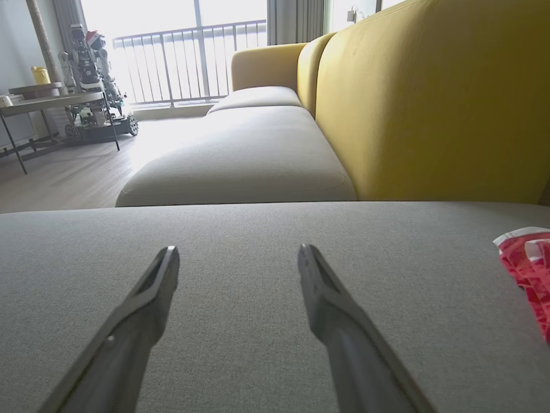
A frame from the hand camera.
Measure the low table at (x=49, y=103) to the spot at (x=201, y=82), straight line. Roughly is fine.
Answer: Straight line: 1.6 meters.
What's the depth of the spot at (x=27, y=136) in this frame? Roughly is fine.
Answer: The spot at (x=27, y=136) sits about 2.0 meters away.
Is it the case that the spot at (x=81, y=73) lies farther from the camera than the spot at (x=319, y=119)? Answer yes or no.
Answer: yes
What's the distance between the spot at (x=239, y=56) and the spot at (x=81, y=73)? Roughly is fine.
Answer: Best guess: 1.2 meters.
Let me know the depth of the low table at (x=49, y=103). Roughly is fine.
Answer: Around 1.8 meters.
